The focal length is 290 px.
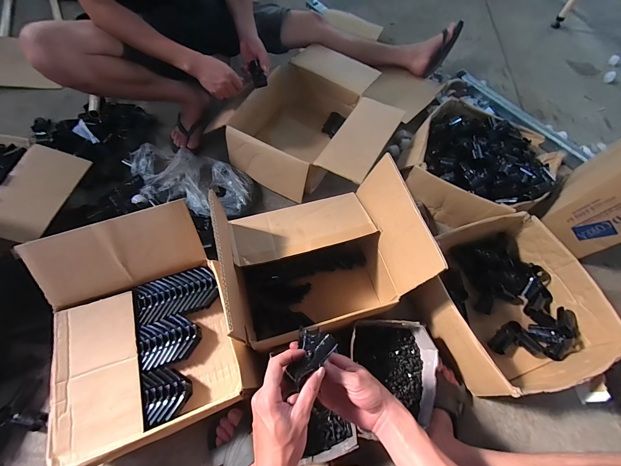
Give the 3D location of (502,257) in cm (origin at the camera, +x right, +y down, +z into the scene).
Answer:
(45.8, 5.9, 69.9)

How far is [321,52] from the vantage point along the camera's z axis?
0.961 meters

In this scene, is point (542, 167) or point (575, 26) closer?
point (542, 167)

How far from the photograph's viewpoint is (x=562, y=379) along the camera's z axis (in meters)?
0.560

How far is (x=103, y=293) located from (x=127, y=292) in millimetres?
42

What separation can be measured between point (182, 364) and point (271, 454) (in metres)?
0.318

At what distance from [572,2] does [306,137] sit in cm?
123.2

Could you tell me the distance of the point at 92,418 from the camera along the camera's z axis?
0.503 m

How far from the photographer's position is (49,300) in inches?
22.36

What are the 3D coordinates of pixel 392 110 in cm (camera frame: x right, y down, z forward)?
(22.0, -33.2, 79.0)

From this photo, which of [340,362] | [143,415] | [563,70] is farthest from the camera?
[563,70]

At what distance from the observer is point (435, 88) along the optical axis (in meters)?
0.996

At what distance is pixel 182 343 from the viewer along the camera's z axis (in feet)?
1.902

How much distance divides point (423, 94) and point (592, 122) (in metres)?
0.596

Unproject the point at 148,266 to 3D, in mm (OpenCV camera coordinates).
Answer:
(-336, 70, 605)

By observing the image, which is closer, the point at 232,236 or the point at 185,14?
the point at 232,236

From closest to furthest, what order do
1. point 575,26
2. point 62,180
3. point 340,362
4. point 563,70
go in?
point 340,362 → point 62,180 → point 563,70 → point 575,26

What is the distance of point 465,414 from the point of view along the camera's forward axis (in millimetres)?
611

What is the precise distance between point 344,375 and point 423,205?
543 millimetres

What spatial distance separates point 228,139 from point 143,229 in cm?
36.0

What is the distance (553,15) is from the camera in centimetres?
122.8

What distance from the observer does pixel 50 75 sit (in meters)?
0.630

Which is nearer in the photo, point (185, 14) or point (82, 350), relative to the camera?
point (82, 350)
